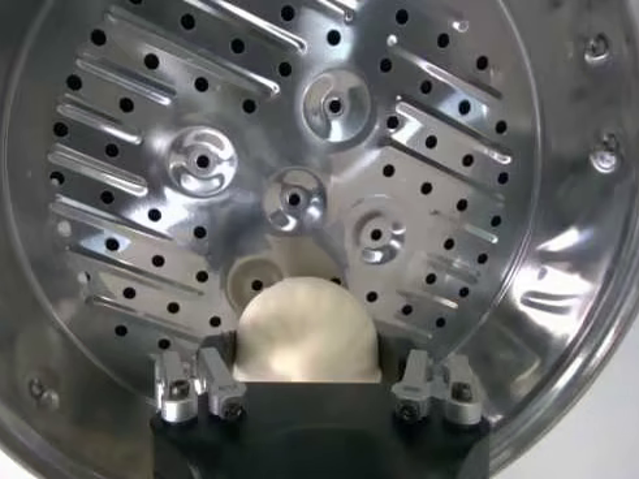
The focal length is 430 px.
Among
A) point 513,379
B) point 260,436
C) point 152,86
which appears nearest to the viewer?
point 260,436

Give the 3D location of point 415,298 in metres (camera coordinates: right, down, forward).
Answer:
(0.056, 0.035, 0.255)

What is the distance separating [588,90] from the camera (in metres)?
0.20

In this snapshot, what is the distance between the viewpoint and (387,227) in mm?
240

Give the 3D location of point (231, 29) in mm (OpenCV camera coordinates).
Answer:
(-41, -98, 195)

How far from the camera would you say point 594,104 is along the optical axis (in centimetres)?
20.2

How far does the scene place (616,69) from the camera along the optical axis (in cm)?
18.4

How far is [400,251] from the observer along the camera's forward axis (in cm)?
24.5

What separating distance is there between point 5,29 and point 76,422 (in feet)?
0.56

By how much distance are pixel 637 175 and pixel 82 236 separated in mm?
256

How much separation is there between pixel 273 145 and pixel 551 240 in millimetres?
156

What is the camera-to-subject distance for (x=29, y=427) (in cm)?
16.4

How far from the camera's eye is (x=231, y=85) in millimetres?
202

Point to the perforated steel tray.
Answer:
(255, 156)

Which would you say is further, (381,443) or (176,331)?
(176,331)

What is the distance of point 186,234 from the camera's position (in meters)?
0.22

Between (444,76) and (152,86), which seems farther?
(444,76)

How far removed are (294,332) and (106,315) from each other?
0.336ft
